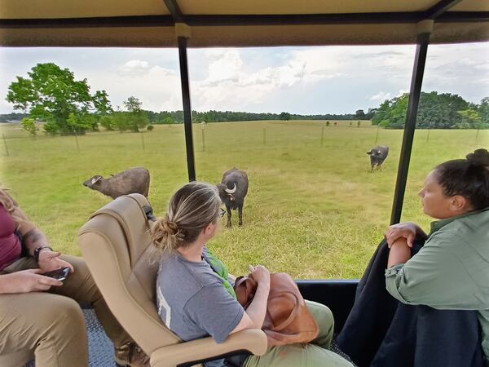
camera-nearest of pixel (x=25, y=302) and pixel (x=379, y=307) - Pixel (x=25, y=302)
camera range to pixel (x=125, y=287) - 45.6 inches
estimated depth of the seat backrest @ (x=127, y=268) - 47.3 inches
